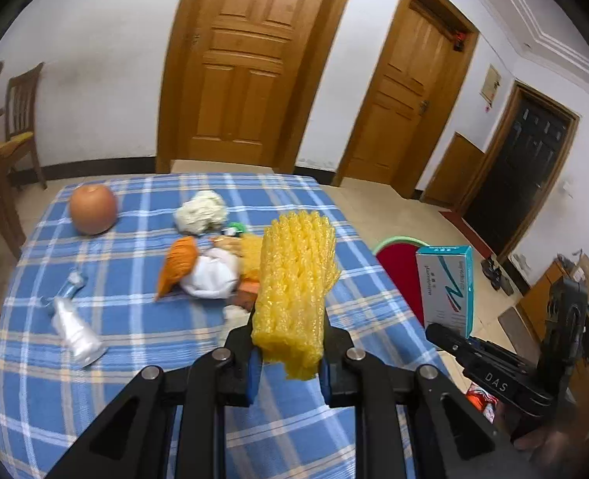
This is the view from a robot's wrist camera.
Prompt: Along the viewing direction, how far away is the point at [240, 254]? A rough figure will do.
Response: 26 centimeters

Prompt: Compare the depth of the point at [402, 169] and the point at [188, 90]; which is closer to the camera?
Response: The point at [188, 90]

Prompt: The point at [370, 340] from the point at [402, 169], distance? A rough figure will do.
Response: 240 centimeters

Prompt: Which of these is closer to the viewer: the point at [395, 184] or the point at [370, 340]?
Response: The point at [370, 340]

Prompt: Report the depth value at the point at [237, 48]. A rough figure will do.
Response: 119 centimeters

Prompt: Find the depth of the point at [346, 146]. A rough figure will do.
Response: 170 centimeters

